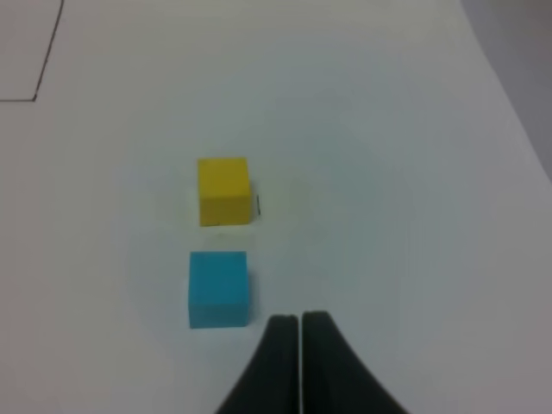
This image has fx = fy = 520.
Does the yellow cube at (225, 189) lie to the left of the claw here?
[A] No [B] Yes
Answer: B
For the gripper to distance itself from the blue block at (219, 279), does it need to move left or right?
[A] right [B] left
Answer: A
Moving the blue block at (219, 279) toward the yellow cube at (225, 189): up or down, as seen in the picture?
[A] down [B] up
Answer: B
